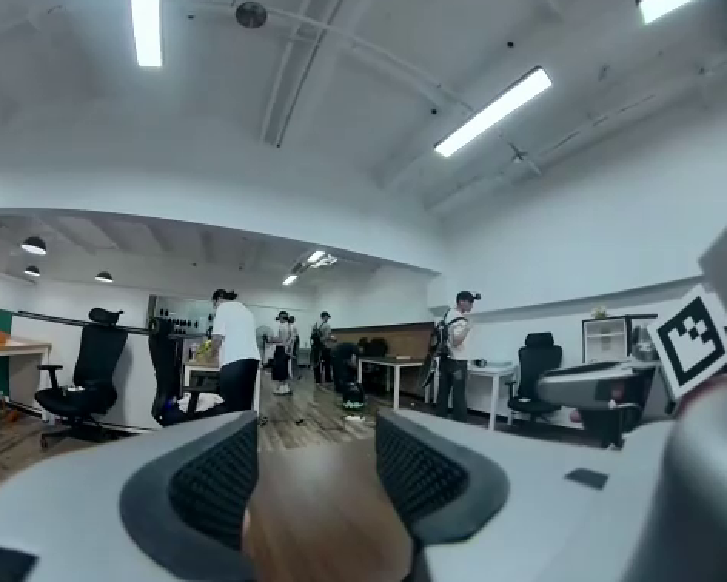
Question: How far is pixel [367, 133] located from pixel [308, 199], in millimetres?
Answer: Looks like 1103 mm.

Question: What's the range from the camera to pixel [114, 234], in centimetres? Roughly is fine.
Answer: 337 cm from the camera.

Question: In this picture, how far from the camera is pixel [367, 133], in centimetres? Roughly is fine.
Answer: Around 257 cm.

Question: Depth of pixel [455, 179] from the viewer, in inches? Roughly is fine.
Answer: Maybe 126 in.

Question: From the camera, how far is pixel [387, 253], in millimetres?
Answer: It's roughly 3146 mm from the lens.

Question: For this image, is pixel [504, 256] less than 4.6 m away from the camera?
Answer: yes

